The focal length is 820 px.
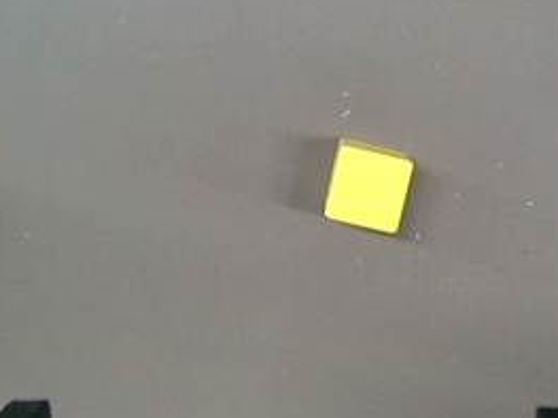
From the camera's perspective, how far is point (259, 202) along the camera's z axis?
0.60m

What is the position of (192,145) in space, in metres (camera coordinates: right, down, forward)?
(-0.061, -0.046, 0.592)

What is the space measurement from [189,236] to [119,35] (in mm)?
152

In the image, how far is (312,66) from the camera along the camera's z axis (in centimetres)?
57.5

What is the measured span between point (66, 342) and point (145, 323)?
6.0 centimetres

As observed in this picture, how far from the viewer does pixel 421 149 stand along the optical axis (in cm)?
57.9

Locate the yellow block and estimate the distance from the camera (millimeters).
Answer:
[370,185], 537 millimeters

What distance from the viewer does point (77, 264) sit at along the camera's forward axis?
61.6cm

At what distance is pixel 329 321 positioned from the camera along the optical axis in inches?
23.95

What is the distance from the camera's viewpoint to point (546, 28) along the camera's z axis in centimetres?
55.5

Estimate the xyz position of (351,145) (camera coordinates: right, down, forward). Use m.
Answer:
(0.048, -0.042, 0.541)

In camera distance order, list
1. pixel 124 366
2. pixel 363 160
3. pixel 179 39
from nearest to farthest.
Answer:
pixel 363 160
pixel 179 39
pixel 124 366

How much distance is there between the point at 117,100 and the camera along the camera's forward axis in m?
0.59

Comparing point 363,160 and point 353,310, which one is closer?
point 363,160

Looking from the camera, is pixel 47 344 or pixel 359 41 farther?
pixel 47 344

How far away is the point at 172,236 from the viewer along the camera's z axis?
1.988ft

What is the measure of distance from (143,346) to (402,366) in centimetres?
19.0

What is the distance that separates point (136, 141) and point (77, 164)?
0.05 m
